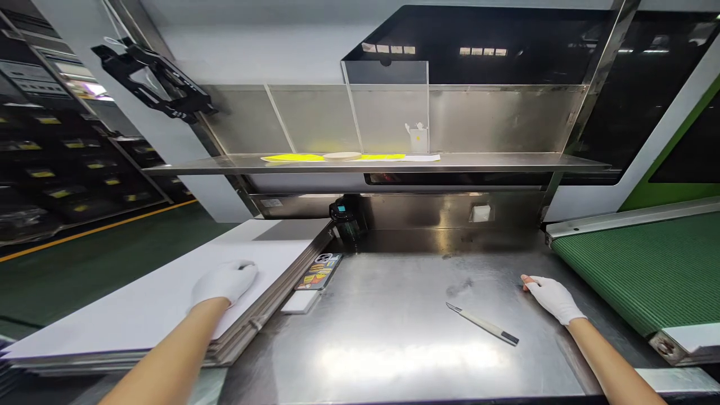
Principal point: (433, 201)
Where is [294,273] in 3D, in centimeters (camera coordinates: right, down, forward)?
(-38.6, 26.6, 50.8)

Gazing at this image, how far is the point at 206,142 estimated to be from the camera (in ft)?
1.894

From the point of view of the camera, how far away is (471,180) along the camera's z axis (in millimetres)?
1383

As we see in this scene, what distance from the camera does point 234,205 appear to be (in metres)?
0.739

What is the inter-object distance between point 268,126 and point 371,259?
2.106ft

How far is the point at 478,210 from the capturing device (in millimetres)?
724

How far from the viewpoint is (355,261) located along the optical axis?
0.617 m

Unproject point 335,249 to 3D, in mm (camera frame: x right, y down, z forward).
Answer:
(-404, 263, 758)

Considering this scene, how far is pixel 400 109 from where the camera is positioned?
1.726 feet

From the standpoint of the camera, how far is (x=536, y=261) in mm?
633

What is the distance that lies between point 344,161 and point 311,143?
19.7 cm

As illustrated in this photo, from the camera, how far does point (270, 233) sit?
9.492 ft

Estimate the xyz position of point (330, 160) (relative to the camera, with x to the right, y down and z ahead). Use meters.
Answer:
(-0.281, -0.145, 0.501)

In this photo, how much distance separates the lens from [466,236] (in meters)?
0.749

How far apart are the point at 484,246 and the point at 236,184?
0.987 metres
